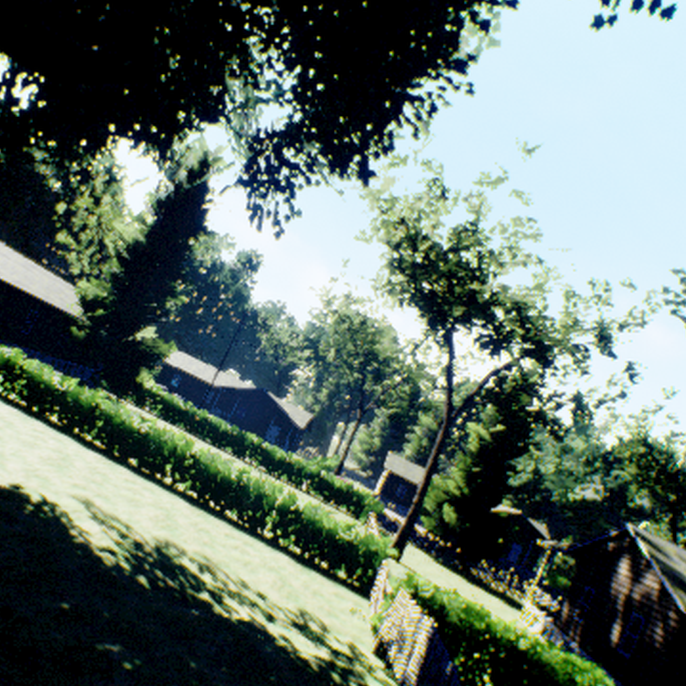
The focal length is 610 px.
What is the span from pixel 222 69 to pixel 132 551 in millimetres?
12282

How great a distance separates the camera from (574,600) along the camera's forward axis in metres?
30.9

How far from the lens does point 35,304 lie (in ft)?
122

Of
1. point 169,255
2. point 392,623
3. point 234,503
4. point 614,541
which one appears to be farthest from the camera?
point 169,255

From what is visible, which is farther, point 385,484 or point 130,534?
point 385,484

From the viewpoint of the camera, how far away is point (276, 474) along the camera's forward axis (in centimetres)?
4946

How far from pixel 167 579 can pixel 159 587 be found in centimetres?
68

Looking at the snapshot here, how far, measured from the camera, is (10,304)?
3486cm

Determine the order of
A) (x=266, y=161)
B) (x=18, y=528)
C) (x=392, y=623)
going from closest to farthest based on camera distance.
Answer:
(x=18, y=528) < (x=392, y=623) < (x=266, y=161)

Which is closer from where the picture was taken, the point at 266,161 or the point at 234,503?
the point at 266,161

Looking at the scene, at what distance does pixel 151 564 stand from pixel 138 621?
4.44m

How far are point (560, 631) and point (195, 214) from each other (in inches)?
1321

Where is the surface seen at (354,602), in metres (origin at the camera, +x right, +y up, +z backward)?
(0.21, -8.38, -19.96)

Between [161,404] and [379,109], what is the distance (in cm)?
3967

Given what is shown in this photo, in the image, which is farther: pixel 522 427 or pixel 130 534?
pixel 522 427

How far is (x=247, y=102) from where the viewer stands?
22.4 m

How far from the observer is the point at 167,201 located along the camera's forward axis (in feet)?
142

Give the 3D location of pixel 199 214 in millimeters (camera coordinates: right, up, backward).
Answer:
(-10725, 9399, -43671)

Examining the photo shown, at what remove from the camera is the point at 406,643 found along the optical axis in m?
12.1

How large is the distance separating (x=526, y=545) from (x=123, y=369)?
5665 centimetres

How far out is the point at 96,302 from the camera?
133 ft

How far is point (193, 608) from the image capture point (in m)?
11.2

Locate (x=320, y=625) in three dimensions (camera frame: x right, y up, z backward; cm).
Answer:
(-70, -719, -1560)
